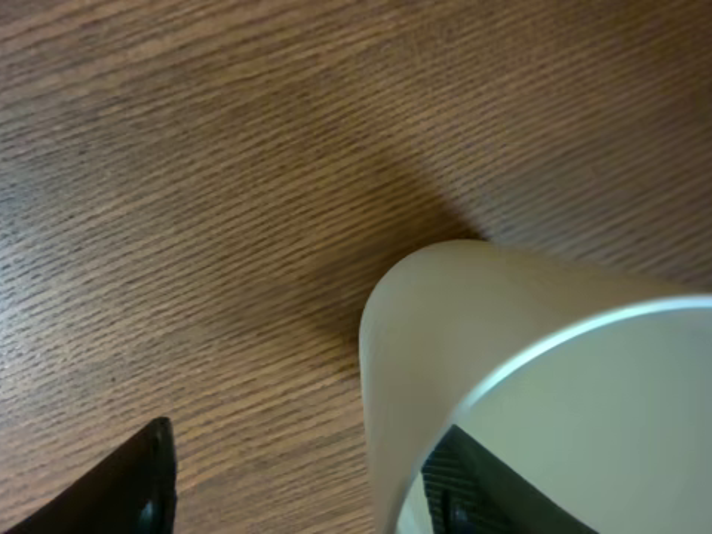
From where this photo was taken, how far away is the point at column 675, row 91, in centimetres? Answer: 16cm
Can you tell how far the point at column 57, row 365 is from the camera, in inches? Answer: 5in
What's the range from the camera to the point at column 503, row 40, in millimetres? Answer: 143mm
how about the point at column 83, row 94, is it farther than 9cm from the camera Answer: yes
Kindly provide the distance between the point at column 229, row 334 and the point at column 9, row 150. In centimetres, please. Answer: 8cm
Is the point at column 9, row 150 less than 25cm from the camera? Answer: yes
